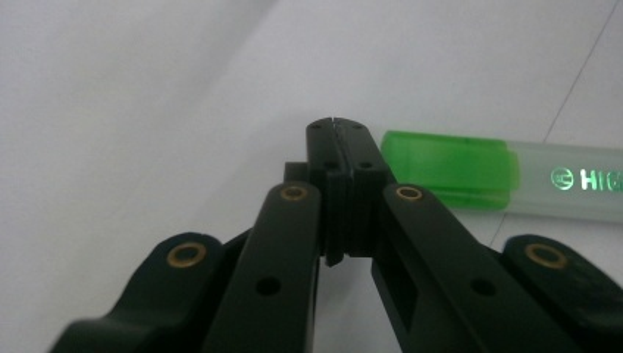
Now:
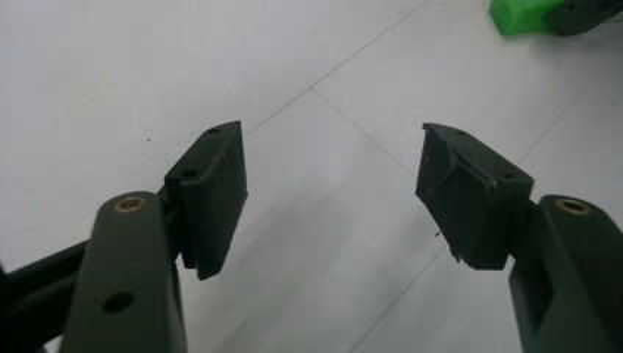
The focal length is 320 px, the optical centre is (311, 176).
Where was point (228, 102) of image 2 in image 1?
out of view
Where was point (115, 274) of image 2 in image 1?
on the gripper
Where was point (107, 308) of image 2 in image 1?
on the gripper
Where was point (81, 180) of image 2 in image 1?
out of view
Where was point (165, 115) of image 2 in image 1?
out of view
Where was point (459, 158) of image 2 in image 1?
on the gripper
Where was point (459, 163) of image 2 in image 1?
on the gripper
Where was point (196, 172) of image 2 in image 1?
on the gripper
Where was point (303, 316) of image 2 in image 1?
out of view
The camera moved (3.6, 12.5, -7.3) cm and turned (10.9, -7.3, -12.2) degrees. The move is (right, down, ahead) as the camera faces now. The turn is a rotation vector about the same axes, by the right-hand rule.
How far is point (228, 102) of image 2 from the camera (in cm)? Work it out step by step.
In image 1: out of view, so can't triangulate
Depth by eye ≈ 15.4 cm
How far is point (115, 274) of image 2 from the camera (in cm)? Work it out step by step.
In image 1: it moves with the camera, so can't triangulate
Depth by eye ≈ 5.7 cm
